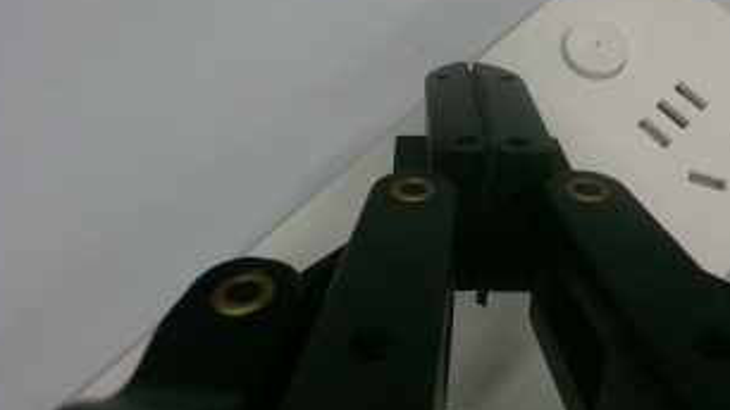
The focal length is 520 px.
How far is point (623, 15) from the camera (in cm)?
12.3
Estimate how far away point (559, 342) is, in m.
0.07
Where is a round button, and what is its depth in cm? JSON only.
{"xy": [595, 48], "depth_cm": 11.8}
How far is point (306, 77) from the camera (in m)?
0.15
